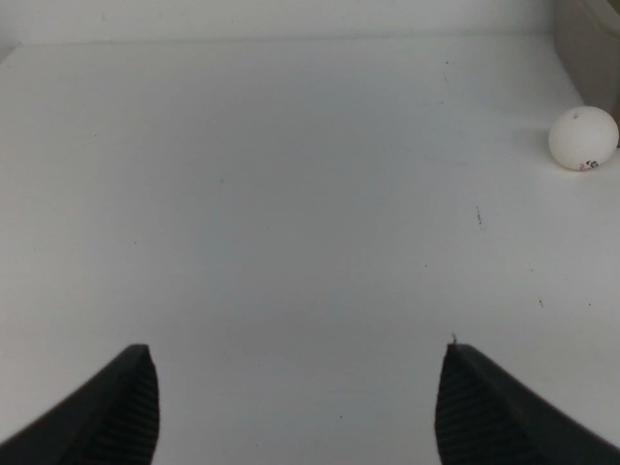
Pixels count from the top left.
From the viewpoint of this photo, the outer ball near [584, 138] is 37 cm away.
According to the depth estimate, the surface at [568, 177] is 38 cm from the camera.
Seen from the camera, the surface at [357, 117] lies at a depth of 45 cm.
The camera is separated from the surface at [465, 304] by 30 cm.
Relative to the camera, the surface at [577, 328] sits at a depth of 29 cm.
